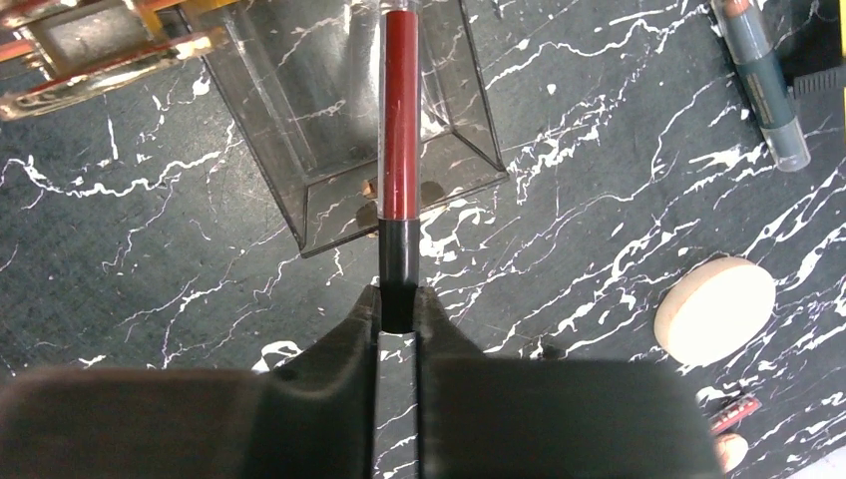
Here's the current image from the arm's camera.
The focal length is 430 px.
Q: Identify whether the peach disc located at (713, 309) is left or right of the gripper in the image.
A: right
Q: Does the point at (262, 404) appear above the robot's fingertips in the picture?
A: no
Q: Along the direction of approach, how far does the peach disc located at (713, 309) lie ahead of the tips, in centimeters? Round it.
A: 7 centimeters
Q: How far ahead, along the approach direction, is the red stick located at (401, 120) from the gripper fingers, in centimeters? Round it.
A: 3 centimeters
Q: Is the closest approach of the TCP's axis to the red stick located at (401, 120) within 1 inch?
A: no
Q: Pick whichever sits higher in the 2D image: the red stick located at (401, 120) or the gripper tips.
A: the red stick located at (401, 120)
